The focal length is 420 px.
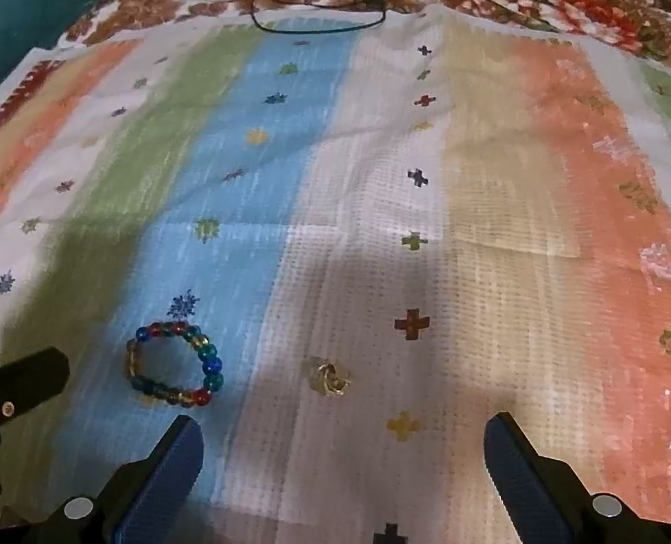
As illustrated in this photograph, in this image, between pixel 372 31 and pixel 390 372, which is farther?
pixel 372 31

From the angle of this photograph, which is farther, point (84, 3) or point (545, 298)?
point (84, 3)

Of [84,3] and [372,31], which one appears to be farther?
[84,3]

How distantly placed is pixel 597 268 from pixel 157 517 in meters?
0.28

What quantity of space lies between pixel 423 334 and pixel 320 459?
8.6 cm

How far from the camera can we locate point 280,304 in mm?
244

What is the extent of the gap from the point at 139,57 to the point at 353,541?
610 mm

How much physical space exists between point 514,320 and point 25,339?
0.33 meters

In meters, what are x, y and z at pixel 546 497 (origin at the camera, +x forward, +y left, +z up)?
(0.071, -0.044, -0.046)

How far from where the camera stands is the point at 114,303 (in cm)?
25.8

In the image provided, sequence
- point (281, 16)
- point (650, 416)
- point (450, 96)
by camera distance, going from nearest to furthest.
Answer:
point (650, 416) < point (450, 96) < point (281, 16)

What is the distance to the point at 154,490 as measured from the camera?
77 mm

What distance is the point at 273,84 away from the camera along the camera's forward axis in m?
0.40

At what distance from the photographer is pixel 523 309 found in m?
0.23

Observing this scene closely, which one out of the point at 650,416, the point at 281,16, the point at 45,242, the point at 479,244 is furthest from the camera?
the point at 281,16

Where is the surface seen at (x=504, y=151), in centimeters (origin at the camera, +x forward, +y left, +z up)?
(31.3, -13.5, 10.0)

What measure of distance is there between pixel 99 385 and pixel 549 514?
0.24 metres

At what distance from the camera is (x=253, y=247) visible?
0.27 meters

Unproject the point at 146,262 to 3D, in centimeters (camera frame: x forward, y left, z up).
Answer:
(27.6, 13.2, 0.9)

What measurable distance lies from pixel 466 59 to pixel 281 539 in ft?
1.52

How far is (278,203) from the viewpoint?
0.954 ft

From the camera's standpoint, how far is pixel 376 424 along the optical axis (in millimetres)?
197

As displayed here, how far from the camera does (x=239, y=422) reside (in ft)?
0.67
